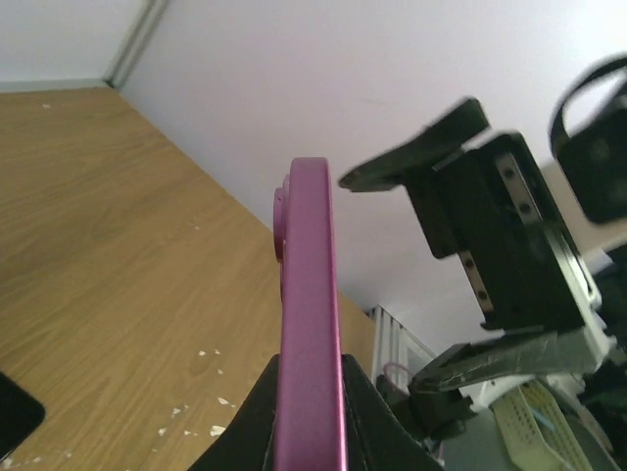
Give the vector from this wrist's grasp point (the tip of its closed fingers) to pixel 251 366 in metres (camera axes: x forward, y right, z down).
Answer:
(0.407, -0.080, 0.132)

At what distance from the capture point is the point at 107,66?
73.0 centimetres

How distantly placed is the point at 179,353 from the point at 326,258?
1.383 ft

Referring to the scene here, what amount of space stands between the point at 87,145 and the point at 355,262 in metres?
0.538

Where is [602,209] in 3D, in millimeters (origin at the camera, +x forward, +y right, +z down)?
(164, 125, -13)

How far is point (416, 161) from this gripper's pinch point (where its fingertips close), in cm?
12.1

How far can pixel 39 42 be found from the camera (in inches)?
21.93

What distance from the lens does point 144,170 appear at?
62.2cm

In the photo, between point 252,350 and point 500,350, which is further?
point 252,350

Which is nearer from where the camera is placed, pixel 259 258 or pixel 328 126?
pixel 259 258

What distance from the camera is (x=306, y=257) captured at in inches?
2.83

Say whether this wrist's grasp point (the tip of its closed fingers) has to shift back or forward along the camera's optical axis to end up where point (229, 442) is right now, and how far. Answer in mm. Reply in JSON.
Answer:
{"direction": "back", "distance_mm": 38}

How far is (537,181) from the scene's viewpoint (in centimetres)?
19.6

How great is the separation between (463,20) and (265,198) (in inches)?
18.84

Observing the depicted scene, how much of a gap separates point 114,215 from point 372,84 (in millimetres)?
480

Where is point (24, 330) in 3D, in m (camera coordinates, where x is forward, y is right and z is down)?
(0.347, -0.262, 0.083)

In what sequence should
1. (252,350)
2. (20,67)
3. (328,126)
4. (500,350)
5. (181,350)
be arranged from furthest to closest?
1. (328,126)
2. (20,67)
3. (252,350)
4. (181,350)
5. (500,350)

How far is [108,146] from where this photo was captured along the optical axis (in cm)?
59.9

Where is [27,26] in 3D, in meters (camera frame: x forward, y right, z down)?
(0.520, -0.388, -0.291)

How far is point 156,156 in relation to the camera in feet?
2.201

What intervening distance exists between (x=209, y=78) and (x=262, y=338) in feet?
1.650

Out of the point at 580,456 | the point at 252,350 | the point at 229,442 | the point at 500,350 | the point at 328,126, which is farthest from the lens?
the point at 580,456

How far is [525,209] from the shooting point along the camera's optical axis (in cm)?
19.7

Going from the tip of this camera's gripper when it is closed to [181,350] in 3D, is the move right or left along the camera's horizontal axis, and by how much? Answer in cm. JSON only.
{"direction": "left", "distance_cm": 15.2}

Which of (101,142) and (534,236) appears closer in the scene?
(534,236)

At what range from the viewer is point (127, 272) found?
0.468 metres

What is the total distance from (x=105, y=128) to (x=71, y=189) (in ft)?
0.590
